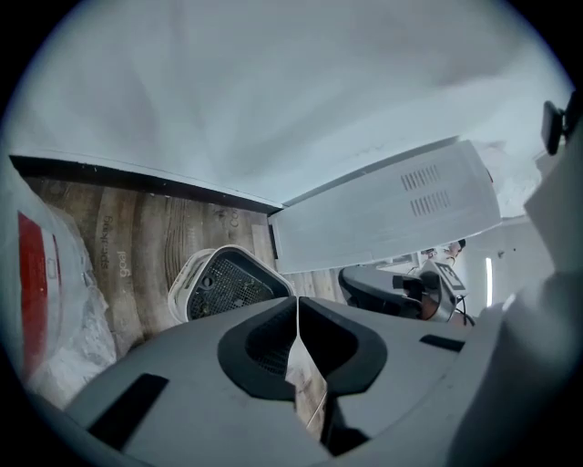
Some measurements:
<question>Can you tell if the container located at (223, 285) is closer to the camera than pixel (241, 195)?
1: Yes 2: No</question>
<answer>1</answer>
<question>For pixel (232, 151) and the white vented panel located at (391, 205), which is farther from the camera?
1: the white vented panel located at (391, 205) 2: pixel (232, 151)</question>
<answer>1</answer>
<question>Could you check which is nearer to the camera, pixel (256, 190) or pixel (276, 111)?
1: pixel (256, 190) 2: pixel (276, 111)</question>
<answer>2</answer>
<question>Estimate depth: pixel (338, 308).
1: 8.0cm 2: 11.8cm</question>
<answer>1</answer>
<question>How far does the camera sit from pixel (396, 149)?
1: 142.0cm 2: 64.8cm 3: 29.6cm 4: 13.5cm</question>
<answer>3</answer>
